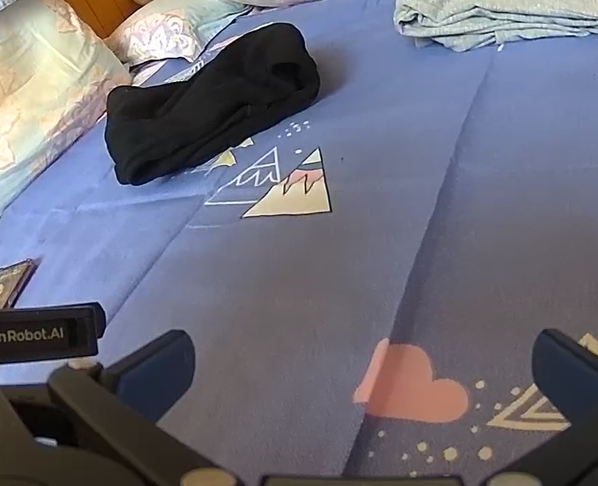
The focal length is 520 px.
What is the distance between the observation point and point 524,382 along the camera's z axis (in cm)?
23.0

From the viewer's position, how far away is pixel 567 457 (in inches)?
2.34

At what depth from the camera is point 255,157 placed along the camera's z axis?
0.537 metres

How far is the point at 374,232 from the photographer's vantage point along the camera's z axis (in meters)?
0.369

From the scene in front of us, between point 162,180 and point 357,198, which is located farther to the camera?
point 162,180

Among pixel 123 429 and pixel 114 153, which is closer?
pixel 123 429

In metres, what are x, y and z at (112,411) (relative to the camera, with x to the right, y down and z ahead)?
(-0.030, 0.027, 0.076)

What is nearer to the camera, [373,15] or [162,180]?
[162,180]

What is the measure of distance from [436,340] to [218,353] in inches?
5.66

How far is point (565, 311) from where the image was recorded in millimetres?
251

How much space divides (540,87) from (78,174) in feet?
2.134

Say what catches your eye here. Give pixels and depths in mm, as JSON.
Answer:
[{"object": "grey pants", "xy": [518, 2], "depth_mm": 501}, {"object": "black pants", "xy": [212, 106], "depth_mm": 572}]

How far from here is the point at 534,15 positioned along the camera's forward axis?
0.488 meters

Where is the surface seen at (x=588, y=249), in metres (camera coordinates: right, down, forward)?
(0.170, 0.005, 0.273)

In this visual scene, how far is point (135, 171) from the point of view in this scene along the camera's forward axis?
1.776 ft

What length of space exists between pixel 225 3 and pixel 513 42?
2.699 feet

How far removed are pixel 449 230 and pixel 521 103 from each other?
17.1 centimetres

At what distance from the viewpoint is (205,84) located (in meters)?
0.600
